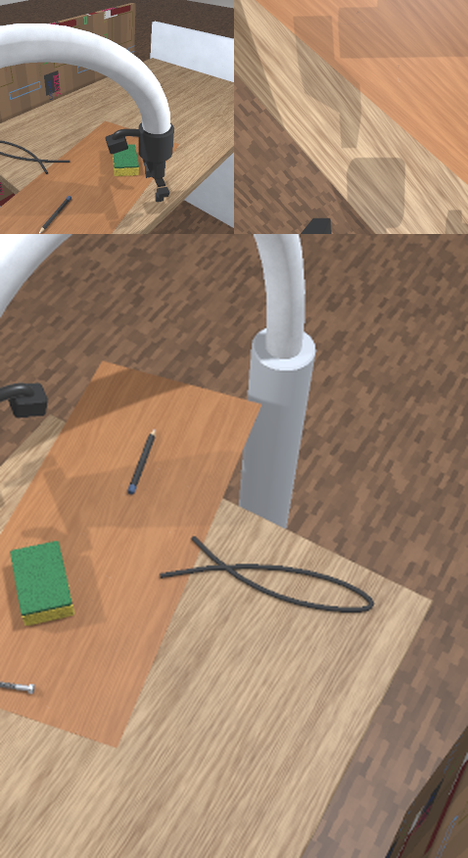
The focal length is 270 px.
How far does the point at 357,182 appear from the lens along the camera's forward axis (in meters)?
0.16

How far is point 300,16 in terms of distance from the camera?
5.84 inches

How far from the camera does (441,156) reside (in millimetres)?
148

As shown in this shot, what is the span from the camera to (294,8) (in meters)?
0.15

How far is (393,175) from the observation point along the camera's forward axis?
0.511 ft

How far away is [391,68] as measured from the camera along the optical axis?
0.14 meters

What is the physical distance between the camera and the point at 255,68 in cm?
15.8

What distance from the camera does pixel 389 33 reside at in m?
0.14

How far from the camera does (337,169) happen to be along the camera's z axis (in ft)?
0.53
